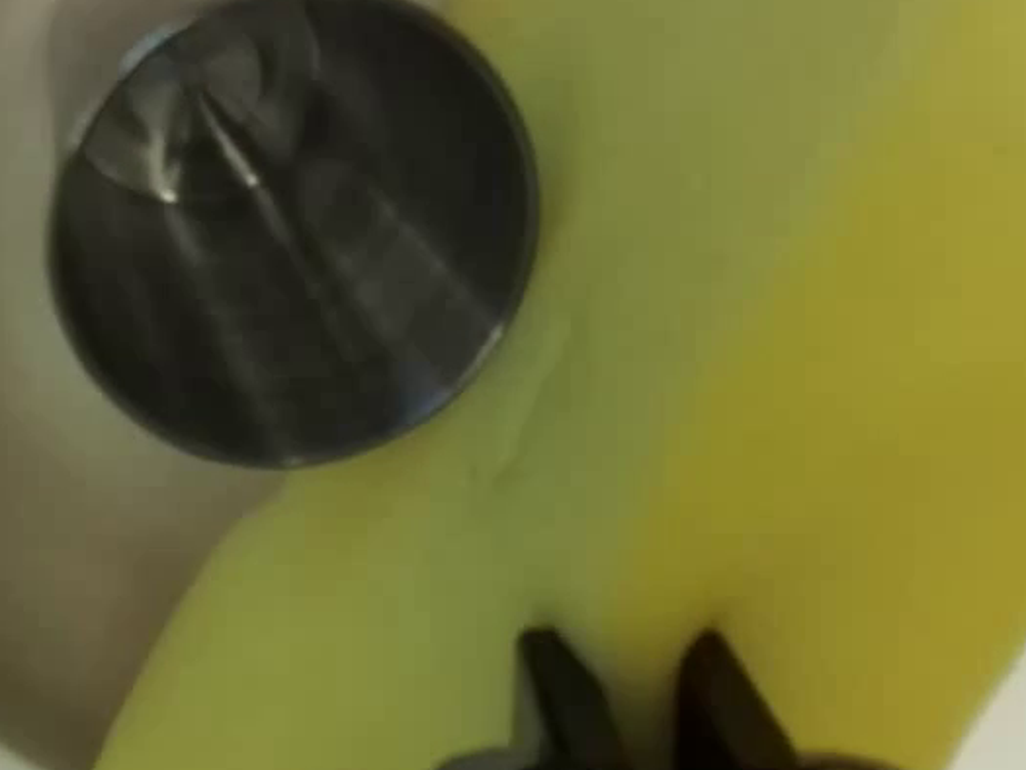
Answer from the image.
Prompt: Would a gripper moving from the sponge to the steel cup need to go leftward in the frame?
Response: yes

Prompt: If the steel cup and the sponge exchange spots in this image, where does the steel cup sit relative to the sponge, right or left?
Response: right

